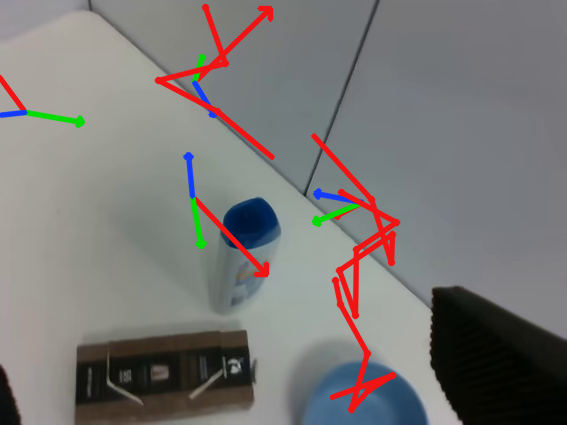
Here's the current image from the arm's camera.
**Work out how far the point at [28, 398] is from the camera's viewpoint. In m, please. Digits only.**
0.452

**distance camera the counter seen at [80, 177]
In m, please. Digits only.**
0.601

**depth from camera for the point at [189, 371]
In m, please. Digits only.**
0.478

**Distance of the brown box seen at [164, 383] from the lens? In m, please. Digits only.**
0.465

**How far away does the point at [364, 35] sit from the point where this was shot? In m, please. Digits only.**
0.451

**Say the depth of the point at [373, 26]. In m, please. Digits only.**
0.438

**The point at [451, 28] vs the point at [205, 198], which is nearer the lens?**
point at [451, 28]

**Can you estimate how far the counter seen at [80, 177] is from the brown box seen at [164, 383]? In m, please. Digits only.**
0.299

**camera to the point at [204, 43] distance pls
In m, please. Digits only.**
0.638

